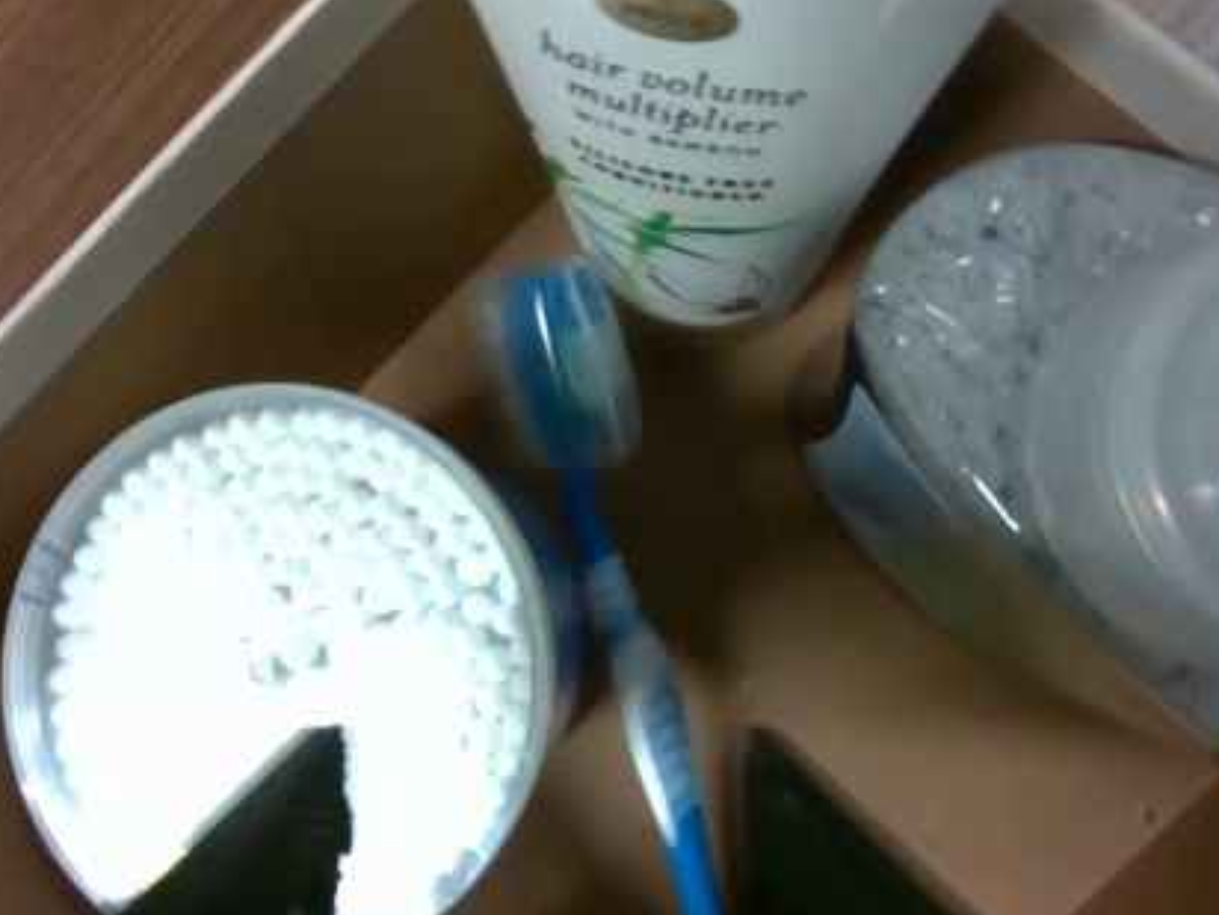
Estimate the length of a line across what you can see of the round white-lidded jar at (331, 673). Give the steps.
Physical size ≈ 8.2 cm
Opposite edges: (12, 605), (564, 724)
Size in the image = √((564 − 12)² + (724 − 605)²) = 565 px
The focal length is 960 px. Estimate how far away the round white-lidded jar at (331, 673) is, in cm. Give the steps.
Depth = focal length × physical size / size in the image = 960 × 8.2 / 565 = 13.9 cm
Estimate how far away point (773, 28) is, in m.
0.083
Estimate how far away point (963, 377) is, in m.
0.102
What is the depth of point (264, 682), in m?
0.134
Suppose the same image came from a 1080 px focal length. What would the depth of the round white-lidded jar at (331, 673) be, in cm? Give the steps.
Depth = focal length × physical size / size in the image = 1080 × 8.2 / 565 = 15.7 cm
